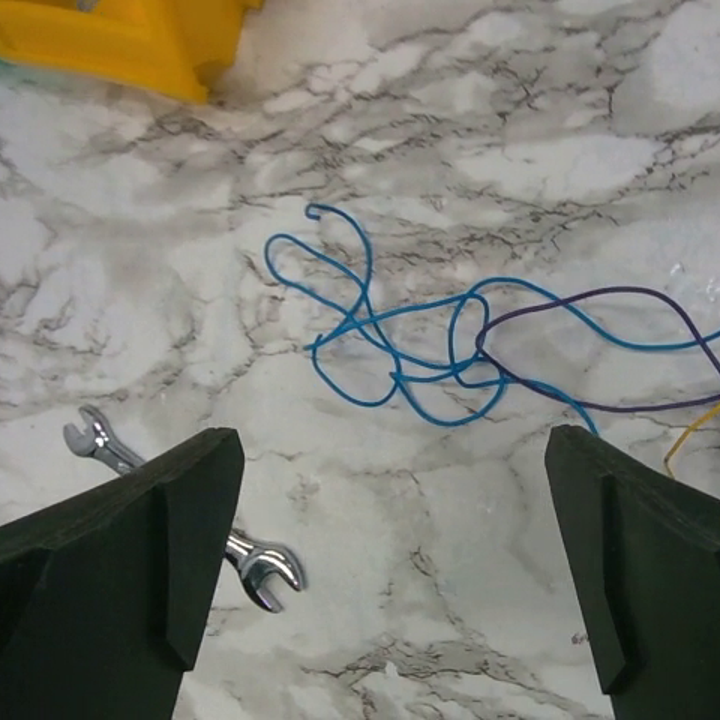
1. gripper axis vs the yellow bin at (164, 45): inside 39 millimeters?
No.
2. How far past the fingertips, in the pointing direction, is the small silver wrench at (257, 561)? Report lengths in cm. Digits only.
2.3
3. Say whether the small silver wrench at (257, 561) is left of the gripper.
Yes.
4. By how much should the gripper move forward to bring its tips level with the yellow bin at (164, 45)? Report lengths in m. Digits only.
0.165
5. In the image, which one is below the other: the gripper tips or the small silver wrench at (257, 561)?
The small silver wrench at (257, 561).
